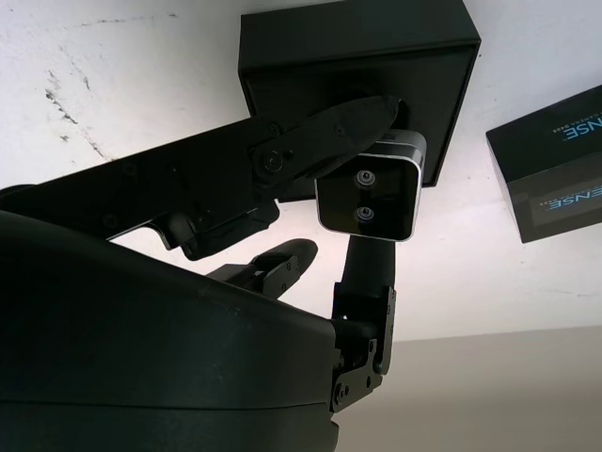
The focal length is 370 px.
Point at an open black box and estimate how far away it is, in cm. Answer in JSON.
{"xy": [353, 65], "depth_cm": 12.9}
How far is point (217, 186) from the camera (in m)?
0.084
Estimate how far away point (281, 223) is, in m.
0.290
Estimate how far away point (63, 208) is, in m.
0.067
